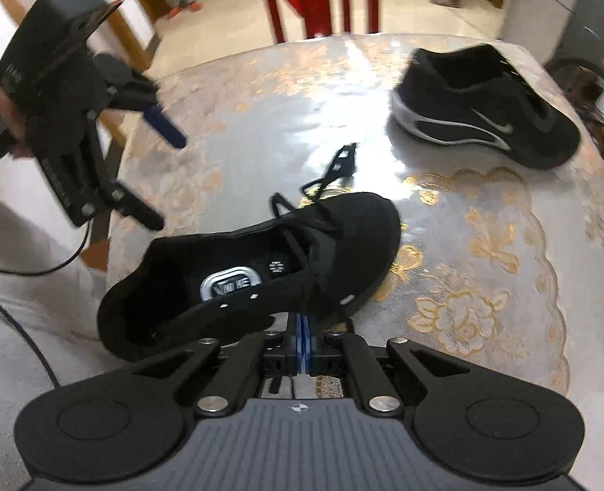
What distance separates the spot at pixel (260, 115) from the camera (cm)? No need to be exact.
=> Approx. 38 cm.
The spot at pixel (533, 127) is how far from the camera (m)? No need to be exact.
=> Approx. 0.25 m.
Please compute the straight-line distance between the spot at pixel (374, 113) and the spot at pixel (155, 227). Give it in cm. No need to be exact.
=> Approx. 31 cm.
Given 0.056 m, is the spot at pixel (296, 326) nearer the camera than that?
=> No.
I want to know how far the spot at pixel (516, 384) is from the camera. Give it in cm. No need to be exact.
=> Approx. 5 cm.
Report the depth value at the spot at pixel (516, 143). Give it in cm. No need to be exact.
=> Approx. 28 cm.
